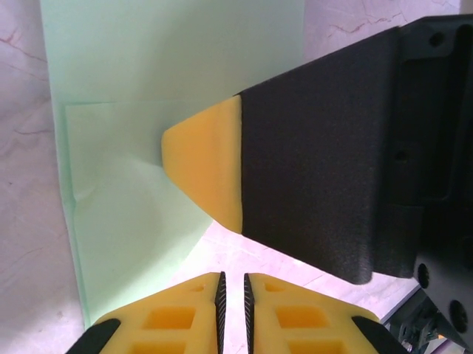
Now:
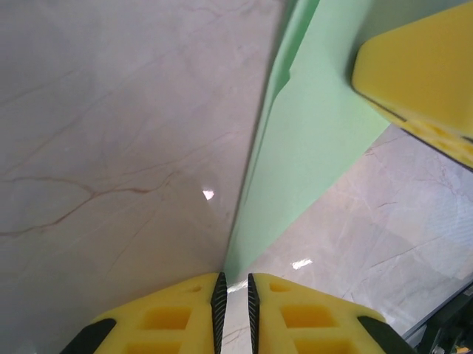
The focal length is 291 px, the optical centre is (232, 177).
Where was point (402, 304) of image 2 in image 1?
hidden
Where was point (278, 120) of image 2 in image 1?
[88, 223]
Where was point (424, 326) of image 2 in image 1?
[388, 324]
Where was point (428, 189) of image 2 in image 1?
hidden
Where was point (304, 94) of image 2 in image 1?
[112, 193]
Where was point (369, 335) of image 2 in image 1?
on the gripper
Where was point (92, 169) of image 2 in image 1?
out of view
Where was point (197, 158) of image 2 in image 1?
out of view
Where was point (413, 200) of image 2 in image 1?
hidden
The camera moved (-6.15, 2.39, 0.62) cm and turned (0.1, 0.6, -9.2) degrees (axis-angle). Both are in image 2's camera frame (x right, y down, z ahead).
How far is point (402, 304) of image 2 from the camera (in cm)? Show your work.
Match in image 1: hidden, so can't triangulate
Depth by eye ≈ 21.3 cm
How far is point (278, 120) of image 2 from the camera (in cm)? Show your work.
Match in image 1: (88, 223)
Lens distortion: small
With the camera's turn undone = (88, 223) rotated by (-0.1, -0.6, 9.2) degrees = (79, 200)
Parallax in x = 79 - 278 = -199 px
Pixels from centre = 79 - 232 = -153 px
Depth = (focal length · move right - pixels from centre · move ahead) / parallax = (291 · (-6.15) - (-153) · 0.62) / (-199) = (-1789.65 - (-94.86)) / (-199) = -1694.79 / (-199) = 8.5 cm
